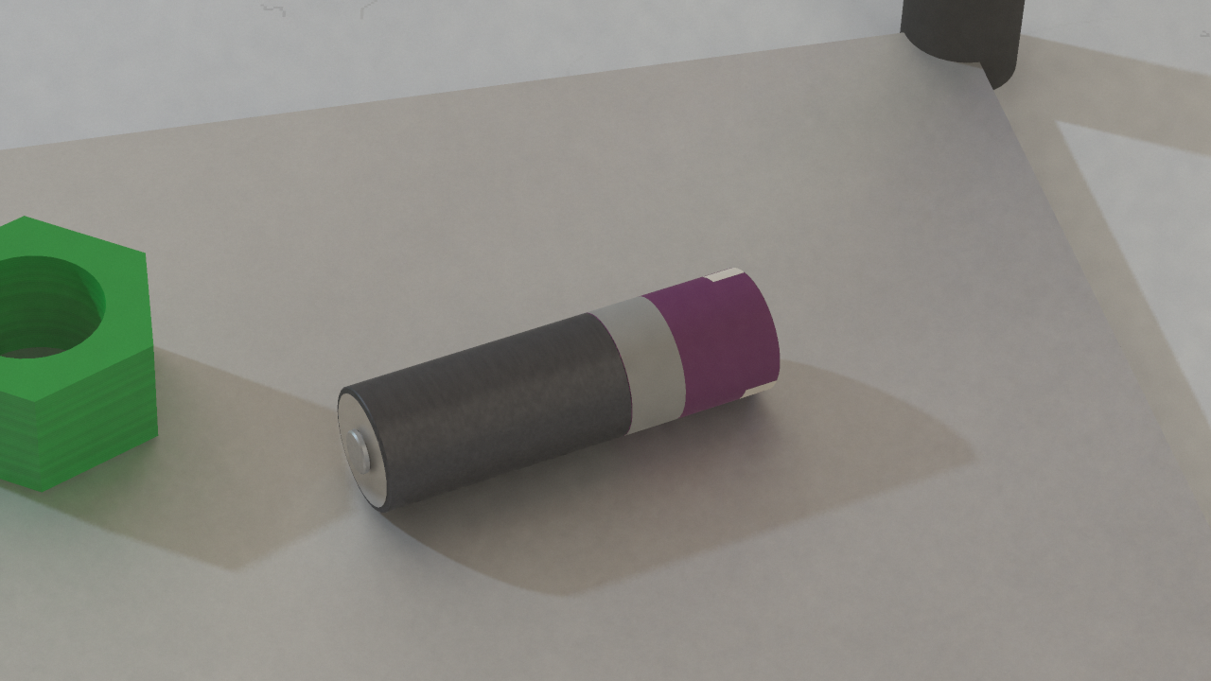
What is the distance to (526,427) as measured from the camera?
2.141 feet

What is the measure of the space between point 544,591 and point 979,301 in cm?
10.2

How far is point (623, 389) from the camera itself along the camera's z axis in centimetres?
65.8

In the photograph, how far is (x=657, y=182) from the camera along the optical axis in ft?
2.362

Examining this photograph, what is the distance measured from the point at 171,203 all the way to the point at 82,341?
2.42 inches

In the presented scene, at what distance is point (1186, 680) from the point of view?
25.11 inches

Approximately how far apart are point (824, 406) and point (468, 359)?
6.4cm

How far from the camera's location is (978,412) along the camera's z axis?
2.231 feet

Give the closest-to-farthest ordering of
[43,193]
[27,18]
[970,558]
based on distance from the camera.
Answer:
[970,558]
[43,193]
[27,18]

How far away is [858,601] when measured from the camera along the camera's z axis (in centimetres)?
64.8

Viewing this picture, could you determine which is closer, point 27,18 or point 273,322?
point 273,322

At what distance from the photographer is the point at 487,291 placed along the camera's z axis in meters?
0.697

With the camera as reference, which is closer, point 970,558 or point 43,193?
point 970,558

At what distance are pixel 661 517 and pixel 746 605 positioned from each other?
23mm

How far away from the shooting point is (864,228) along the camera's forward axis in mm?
713

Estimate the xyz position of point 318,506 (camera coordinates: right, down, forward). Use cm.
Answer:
(-4.6, 2.7, 65.9)

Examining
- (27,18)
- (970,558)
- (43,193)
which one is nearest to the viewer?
(970,558)

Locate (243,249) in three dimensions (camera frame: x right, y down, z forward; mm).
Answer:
(-62, -16, 703)

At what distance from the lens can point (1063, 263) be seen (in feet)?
2.323

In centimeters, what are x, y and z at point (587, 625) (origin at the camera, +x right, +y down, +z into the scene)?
(-0.3, 4.4, 64.2)

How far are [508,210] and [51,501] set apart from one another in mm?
103

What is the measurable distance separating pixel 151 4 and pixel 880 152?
0.461 feet
